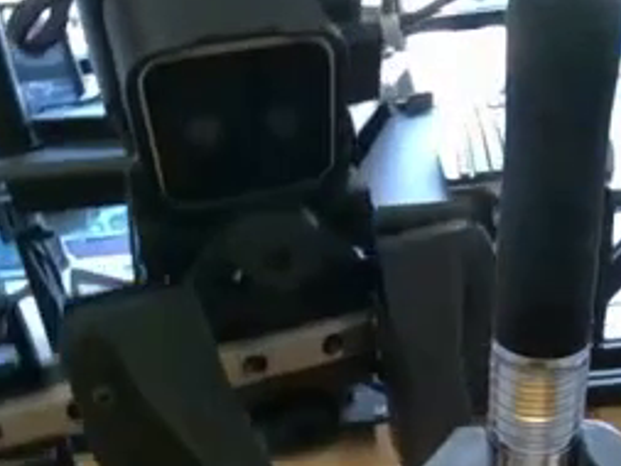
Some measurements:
Of the point at column 428, row 410 and the point at column 528, row 182, the more remote from the camera is the point at column 428, row 410.
The camera depth at the point at column 187, row 361 is 6.8 inches.
Measured from the camera, the point at column 25, row 185 sits behind the point at column 160, row 378 by 31.1 inches.
Between the point at column 160, row 378 and the point at column 158, row 244, the distance is 1.6 inches.
The vector from the point at column 25, row 185 to the point at column 528, row 182 has a length of 36.9 inches.
The direct distance between the point at column 187, row 361 and the point at column 428, row 410 works out to 2.1 inches.
